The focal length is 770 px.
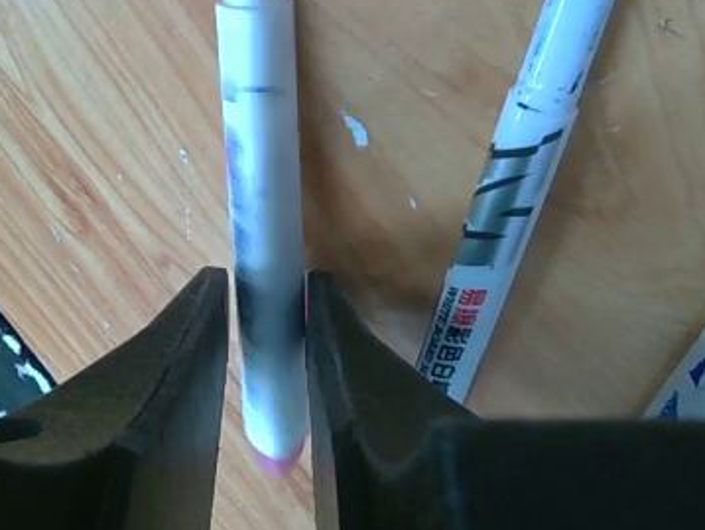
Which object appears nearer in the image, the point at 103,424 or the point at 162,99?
the point at 103,424

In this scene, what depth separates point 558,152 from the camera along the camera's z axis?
109mm

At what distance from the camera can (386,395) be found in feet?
0.293

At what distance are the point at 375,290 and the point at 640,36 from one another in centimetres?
6.7

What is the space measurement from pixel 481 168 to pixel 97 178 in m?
0.089

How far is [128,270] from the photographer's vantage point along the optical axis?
0.179m

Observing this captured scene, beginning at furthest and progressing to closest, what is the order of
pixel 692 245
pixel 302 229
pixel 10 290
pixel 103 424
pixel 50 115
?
pixel 10 290
pixel 50 115
pixel 302 229
pixel 692 245
pixel 103 424

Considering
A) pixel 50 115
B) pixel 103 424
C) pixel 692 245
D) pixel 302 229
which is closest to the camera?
pixel 103 424

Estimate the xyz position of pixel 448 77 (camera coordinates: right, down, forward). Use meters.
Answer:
(0.015, -0.029, 0.118)

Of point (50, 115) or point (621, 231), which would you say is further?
point (50, 115)

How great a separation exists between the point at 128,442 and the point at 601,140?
0.077 meters

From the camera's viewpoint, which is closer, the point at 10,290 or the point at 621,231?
the point at 621,231

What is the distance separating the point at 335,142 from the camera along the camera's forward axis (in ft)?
0.438

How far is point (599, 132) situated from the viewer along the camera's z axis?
0.112 metres

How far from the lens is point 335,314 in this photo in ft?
0.392

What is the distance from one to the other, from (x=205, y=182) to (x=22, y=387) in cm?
12.1

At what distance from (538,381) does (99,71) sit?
4.08 inches

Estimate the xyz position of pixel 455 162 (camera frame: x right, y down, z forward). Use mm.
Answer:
(17, -17, 125)

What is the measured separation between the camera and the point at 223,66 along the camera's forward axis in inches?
4.94

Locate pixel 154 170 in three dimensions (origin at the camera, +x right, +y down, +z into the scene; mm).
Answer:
(-42, -20, 158)

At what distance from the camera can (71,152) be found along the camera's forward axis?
0.167 meters

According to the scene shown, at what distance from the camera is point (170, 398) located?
0.307ft
